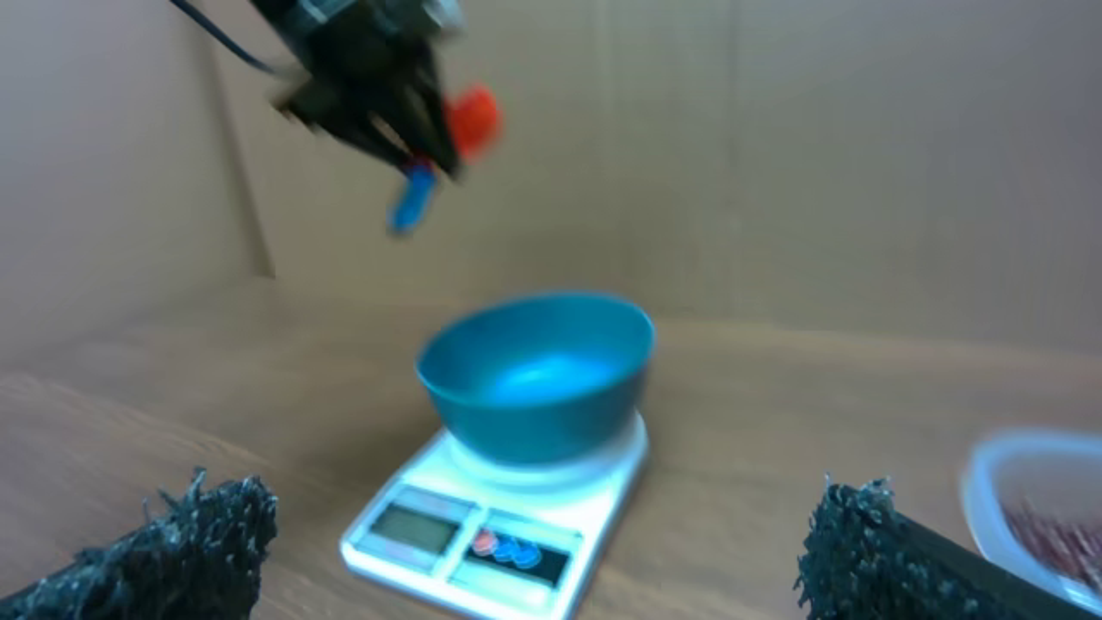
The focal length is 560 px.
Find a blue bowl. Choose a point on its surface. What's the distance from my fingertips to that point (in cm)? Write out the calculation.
Where the fingertips would meet: at (545, 513), depth ≈ 9.5 cm
Blue bowl: at (534, 369), depth ≈ 47.0 cm
Forward = object depth - fingertip depth = 47.0 - 9.5 = 37.5 cm
Right of the fingertips ≈ -1.0 cm
Down from the fingertips ≈ 1.7 cm
Straight-line distance = √(forward² + right² + down²) = √(37.5² + (-1.0)² + 1.7²) = 37.6 cm
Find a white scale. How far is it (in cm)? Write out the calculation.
Location: (479, 534)
Edge pixels: (342, 539), (616, 514)
Apparent size = √((616 - 342)² + (539 - 514)²) = 275 px
Real size ≈ 17.7 cm
Depth = focal length · real size / apparent size = 560 · 17.7 / 275 = 36.0 cm
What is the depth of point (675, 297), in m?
0.662
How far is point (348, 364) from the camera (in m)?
0.641
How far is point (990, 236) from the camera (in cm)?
49.6
